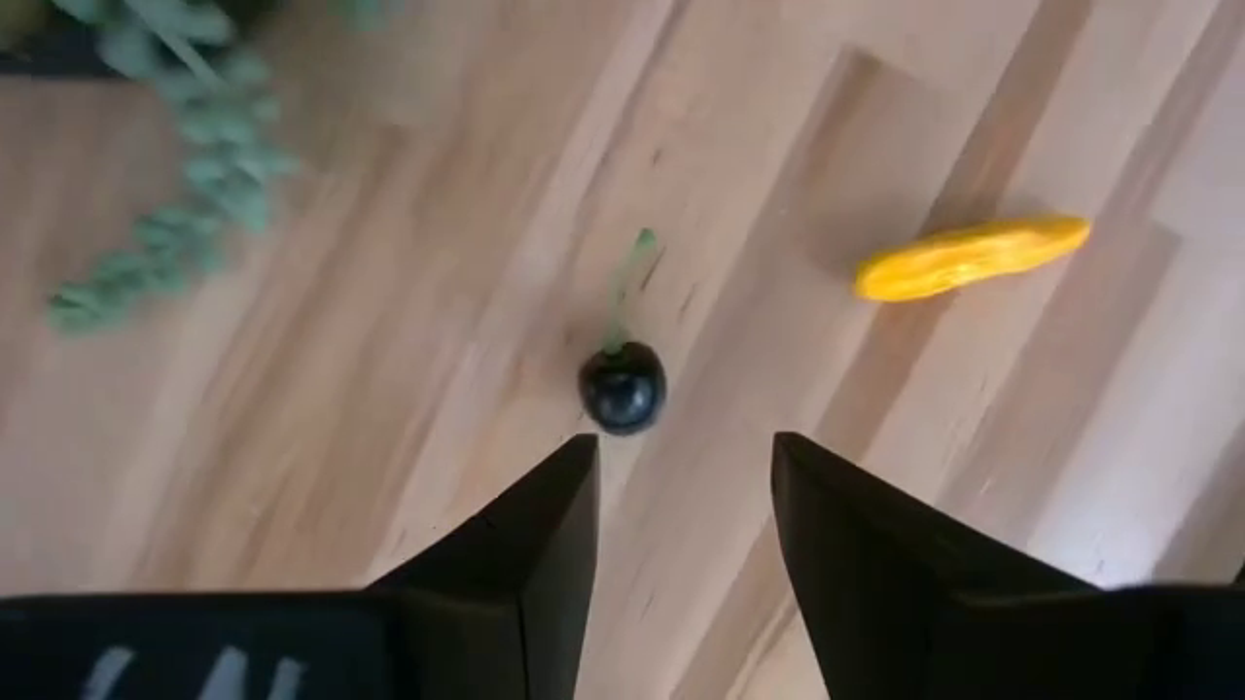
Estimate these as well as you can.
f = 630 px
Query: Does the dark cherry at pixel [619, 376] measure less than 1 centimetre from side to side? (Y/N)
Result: N
